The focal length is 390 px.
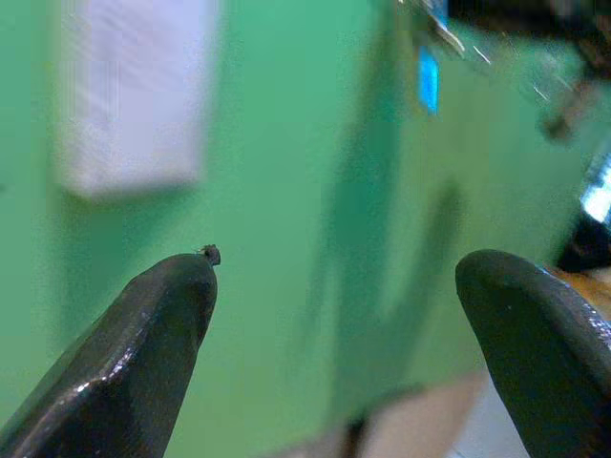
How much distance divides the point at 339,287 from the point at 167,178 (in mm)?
147

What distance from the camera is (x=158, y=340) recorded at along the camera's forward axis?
0.068 metres

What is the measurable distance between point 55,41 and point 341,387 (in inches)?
11.37

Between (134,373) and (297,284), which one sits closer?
(134,373)

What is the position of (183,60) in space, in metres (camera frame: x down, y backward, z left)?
(-0.053, -0.122, 0.039)

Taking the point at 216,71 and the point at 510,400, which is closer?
the point at 510,400

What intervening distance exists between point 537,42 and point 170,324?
0.617 feet

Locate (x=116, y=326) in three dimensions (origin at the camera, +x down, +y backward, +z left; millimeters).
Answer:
(16, -65, 32)

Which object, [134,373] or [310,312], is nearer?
[134,373]

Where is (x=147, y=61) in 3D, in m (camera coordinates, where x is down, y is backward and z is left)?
(-0.050, -0.116, 0.048)

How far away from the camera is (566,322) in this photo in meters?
0.067

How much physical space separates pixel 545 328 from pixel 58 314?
161mm

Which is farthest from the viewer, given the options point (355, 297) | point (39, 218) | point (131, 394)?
point (355, 297)

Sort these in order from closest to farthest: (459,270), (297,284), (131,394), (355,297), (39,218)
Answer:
(131,394)
(459,270)
(39,218)
(297,284)
(355,297)

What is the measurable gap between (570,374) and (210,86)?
0.140 meters

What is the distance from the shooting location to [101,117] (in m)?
0.121

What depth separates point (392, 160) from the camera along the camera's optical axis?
23.5 cm

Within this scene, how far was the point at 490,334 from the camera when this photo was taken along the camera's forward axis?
0.277ft

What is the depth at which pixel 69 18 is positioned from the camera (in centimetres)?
11.2

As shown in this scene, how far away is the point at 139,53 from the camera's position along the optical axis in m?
0.114

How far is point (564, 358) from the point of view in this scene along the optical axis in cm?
6.4

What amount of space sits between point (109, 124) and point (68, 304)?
0.075 metres

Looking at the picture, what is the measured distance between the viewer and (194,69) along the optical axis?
0.127 meters
